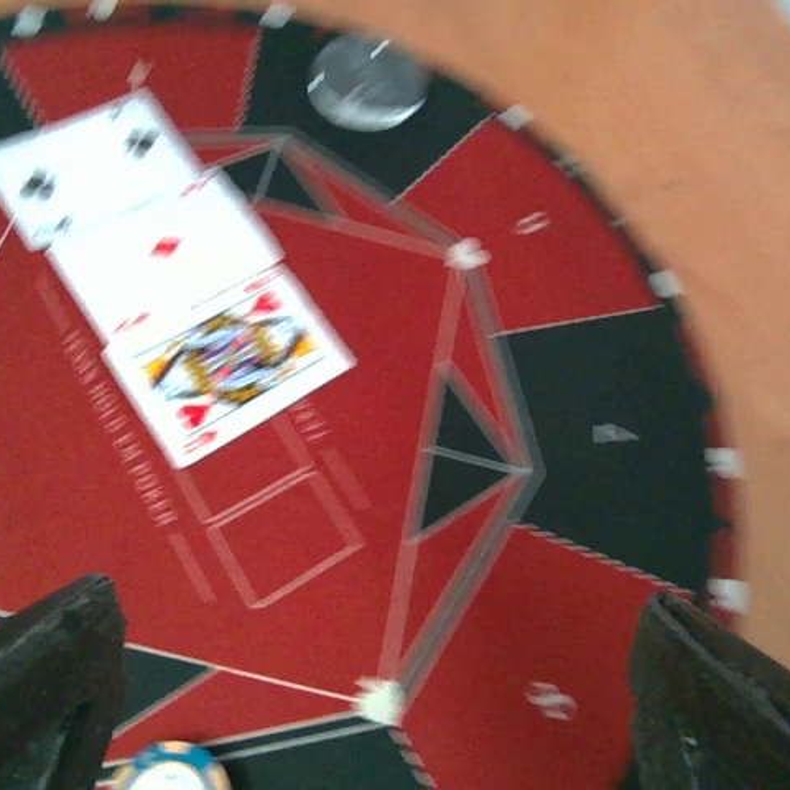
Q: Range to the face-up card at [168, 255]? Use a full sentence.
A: The face-up card at [168, 255] lies at roughly 29.5 centimetres from the camera.
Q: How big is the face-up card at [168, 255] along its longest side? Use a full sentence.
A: In the real world, the longest dimension of the face-up card at [168, 255] is about 9.1 centimetres.
